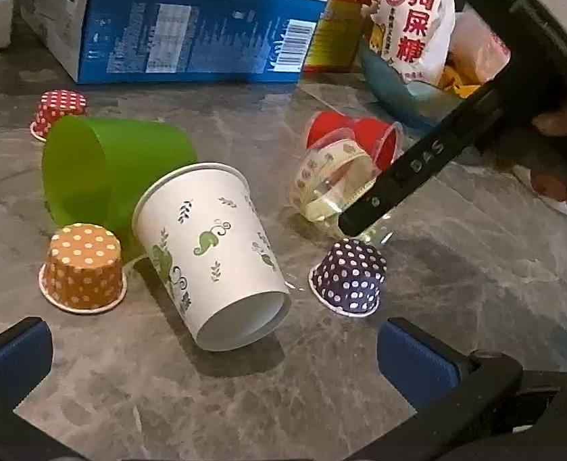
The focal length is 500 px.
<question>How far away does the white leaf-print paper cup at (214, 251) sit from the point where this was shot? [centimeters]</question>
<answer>Approximately 24.2 cm.</answer>
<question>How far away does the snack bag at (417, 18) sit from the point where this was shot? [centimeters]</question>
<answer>Approximately 57.4 cm.</answer>
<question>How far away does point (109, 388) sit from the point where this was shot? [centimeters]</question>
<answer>Approximately 22.1 cm.</answer>
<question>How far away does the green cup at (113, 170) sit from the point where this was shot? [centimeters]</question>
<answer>Approximately 25.8 cm.</answer>
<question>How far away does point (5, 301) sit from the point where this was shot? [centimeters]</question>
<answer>Approximately 23.5 cm.</answer>
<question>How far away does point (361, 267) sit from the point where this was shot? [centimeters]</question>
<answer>Approximately 31.4 cm.</answer>
